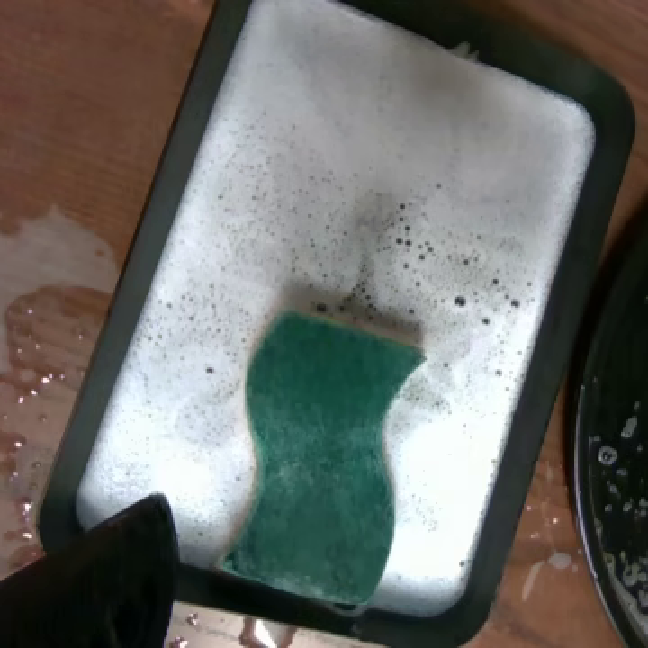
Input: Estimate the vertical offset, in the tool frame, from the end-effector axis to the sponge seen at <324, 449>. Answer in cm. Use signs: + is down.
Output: 8.5
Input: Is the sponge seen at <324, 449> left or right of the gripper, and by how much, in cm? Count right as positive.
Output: -3.7
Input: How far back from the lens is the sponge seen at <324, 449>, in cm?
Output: 24.9
